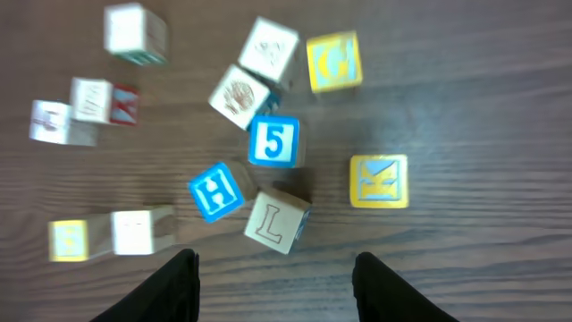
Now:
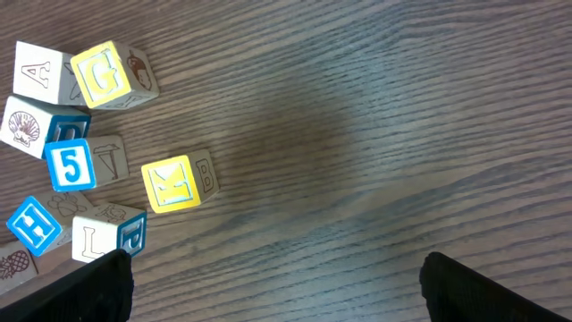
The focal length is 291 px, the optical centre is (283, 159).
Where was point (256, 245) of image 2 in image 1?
[425, 266]
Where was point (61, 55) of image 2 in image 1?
[296, 36]
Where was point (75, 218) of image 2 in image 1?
[260, 194]
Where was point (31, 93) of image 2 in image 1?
[256, 66]
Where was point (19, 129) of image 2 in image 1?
[233, 97]
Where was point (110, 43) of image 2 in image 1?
[354, 35]
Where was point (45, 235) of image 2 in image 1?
[223, 204]
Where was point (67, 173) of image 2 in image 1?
[268, 147]
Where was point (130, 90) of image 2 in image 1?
[360, 83]
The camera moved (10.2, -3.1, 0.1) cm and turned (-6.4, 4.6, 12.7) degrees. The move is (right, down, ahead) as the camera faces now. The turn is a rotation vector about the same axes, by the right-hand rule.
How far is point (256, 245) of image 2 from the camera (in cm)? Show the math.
Match in image 1: (425, 266)
Lens distortion: small
With the camera's turn undone = (425, 266) rotated by (6.4, -4.6, -12.7) degrees = (409, 199)
Parallax in x = 409 − 256 = 153 px
Pixels from centre = 409 − 283 = 126 px
Depth = (focal length × move right − pixels from centre × move ahead) ÷ parallax = (291 × 10.2 − 126 × 0.1) ÷ 153 = (2968.2 − 12.6) ÷ 153 = 2955.6 ÷ 153 = 19.3 cm
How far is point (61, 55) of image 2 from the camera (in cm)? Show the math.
Match in image 1: (296, 36)
Lens distortion: small
With the camera's turn undone = (296, 36) rotated by (6.4, -4.6, -12.7) degrees = (240, -2)
Parallax in x = 240 − 61 = 179 px
Pixels from centre = 240 − 283 = -43 px
Depth = (focal length × move right − pixels from centre × move ahead) ÷ parallax = (291 × 10.2 − (-43) × 0.1) ÷ 179 = (2968.2 − (-4.3)) ÷ 179 = 2972.5 ÷ 179 = 16.6 cm
